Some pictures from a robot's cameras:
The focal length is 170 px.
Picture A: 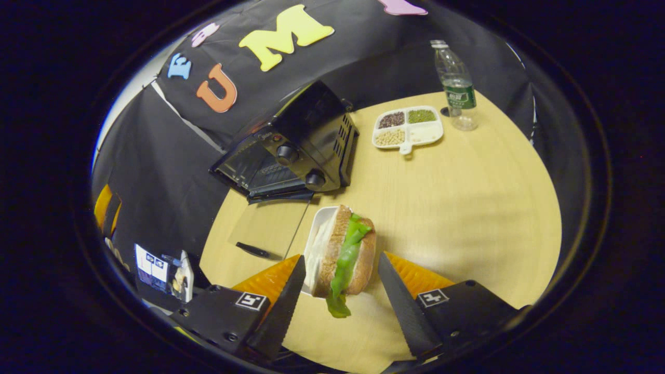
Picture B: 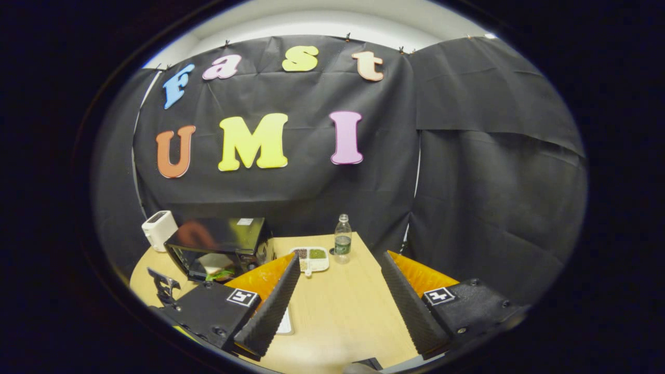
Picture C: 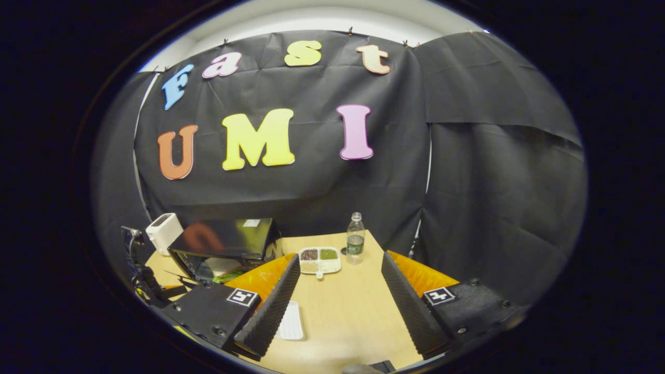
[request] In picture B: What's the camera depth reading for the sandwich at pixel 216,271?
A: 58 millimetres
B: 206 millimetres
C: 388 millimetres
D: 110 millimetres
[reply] C
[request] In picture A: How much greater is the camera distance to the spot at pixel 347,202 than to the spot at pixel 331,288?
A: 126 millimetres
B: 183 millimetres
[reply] B
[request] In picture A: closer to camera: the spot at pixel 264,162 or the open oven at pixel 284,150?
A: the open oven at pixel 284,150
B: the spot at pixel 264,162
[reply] A
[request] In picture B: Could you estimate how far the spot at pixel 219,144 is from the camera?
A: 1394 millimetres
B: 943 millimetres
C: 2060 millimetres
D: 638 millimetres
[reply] D
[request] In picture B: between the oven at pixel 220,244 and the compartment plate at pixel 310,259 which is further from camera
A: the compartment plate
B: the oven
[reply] A
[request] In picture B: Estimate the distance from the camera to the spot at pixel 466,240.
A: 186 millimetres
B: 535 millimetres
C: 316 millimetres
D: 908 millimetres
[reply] B
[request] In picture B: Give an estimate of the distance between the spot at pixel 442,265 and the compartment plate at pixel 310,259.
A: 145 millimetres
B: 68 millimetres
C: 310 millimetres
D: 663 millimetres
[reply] D
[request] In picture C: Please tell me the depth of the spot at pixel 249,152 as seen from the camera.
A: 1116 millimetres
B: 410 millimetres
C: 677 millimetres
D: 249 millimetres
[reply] C
